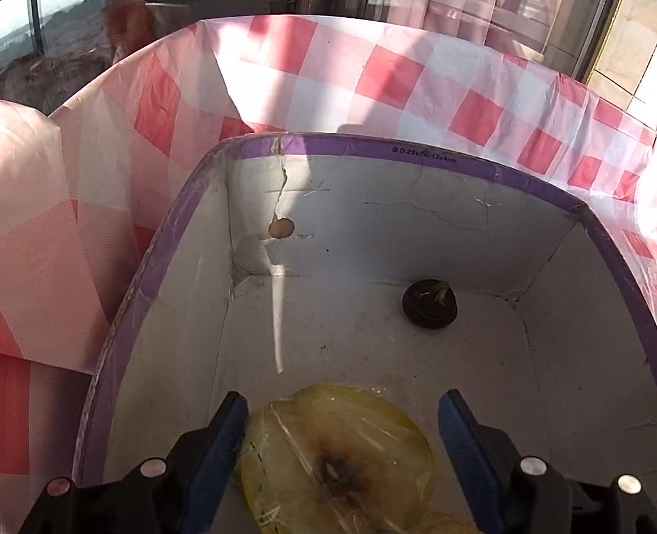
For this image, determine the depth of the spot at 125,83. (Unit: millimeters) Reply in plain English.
Along the camera's viewing axis, the spot at 125,83 is 145mm out.

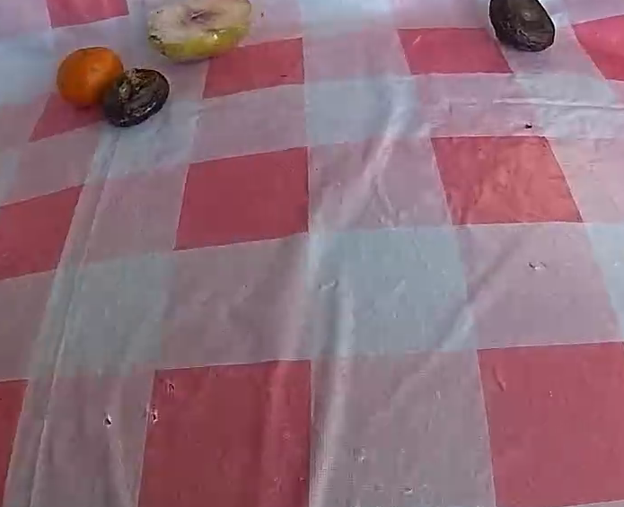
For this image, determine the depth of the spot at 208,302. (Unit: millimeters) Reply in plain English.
Along the camera's viewing axis, the spot at 208,302 is 208mm out.

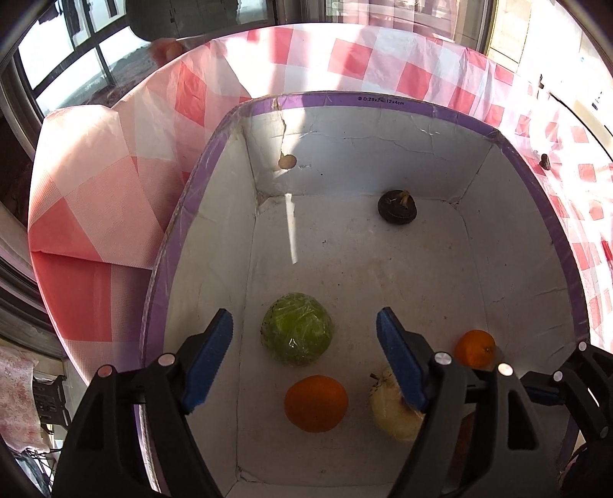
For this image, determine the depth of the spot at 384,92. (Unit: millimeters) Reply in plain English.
Along the camera's viewing axis, the spot at 384,92 is 286mm out.

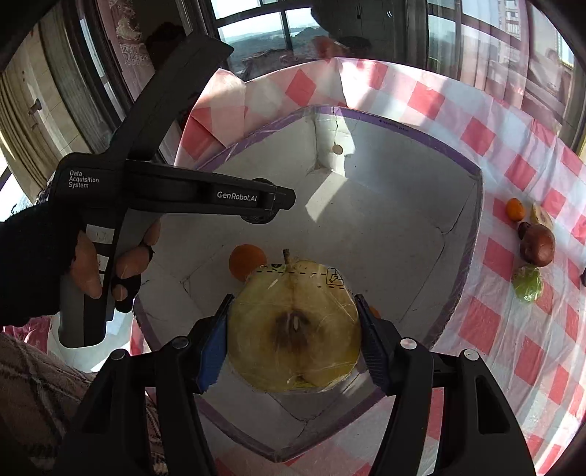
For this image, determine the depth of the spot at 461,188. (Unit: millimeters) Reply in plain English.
Along the camera's viewing axis, the spot at 461,188 is 199mm out.

